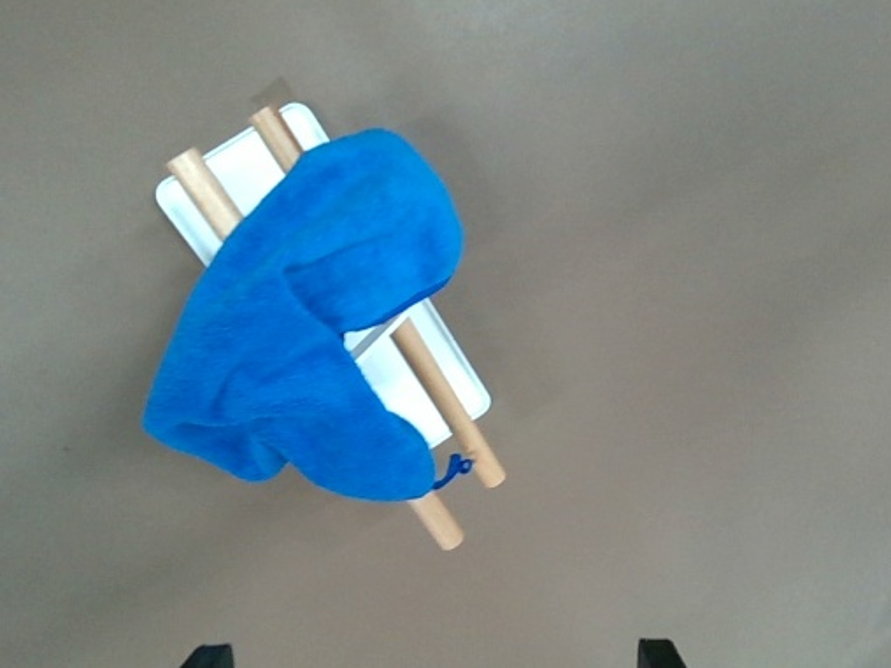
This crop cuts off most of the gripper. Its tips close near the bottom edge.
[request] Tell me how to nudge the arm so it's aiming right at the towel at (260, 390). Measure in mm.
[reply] Left by 89 mm / up by 53 mm.
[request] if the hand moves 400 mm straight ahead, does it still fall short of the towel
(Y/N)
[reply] N.
